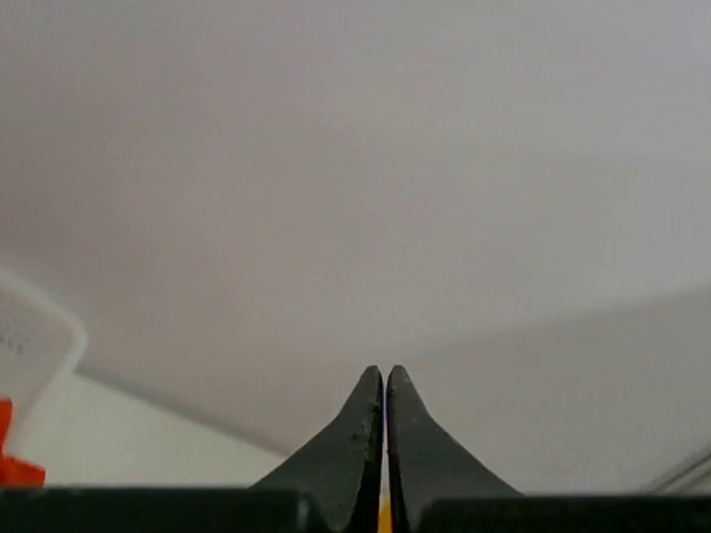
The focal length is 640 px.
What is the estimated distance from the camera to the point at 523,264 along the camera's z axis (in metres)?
0.728

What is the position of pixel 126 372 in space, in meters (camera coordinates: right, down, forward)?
(-0.272, 0.126, 0.758)

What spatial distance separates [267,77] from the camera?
0.586 meters

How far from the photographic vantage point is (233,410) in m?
0.810

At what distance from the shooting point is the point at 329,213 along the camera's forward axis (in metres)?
0.668

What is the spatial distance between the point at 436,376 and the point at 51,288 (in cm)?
46.0

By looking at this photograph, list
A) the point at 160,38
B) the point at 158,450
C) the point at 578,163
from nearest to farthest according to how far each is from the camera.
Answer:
the point at 160,38 → the point at 578,163 → the point at 158,450

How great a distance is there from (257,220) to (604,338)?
46.9cm

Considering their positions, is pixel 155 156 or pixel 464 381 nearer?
pixel 155 156

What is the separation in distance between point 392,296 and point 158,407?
12.78 inches

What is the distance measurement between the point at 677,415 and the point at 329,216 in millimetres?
623

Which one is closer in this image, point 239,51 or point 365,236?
point 239,51

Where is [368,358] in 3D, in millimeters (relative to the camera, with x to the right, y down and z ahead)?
(15, 113, 784)

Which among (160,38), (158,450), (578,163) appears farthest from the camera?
(158,450)

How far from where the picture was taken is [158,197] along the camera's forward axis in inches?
25.17

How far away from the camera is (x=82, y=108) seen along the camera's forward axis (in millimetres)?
585

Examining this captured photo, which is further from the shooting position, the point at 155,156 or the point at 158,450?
the point at 158,450

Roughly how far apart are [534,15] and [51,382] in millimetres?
588

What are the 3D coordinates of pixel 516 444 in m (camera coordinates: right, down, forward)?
(0.234, 0.260, 0.907)

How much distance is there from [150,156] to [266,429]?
0.394m

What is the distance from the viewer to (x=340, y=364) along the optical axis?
30.88 inches

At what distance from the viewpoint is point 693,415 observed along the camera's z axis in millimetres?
914

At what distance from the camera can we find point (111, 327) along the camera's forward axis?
2.362ft
